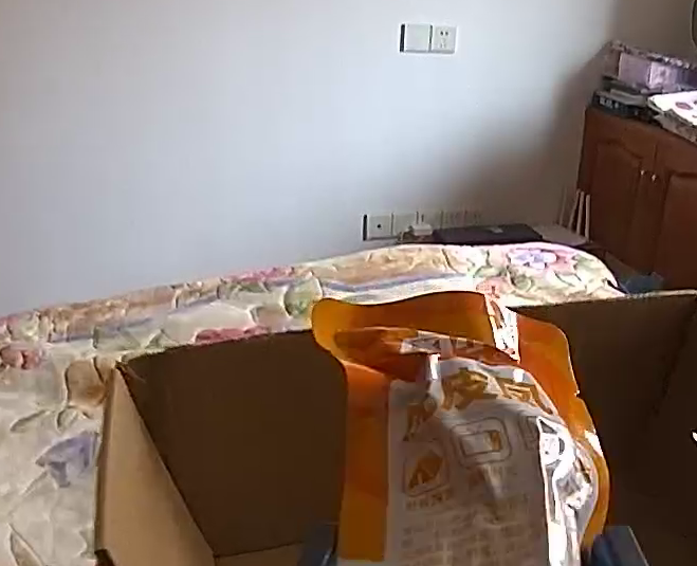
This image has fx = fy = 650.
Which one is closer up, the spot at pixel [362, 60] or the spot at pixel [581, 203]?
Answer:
spot at pixel [362, 60]
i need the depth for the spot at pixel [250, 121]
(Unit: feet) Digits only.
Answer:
6.0
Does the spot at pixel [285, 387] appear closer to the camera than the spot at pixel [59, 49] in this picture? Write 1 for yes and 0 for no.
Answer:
1
